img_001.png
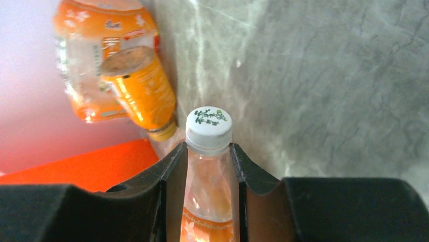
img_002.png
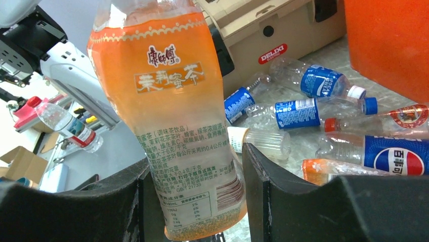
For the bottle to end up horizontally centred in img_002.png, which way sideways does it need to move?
Right
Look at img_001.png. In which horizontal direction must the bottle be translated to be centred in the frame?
Right
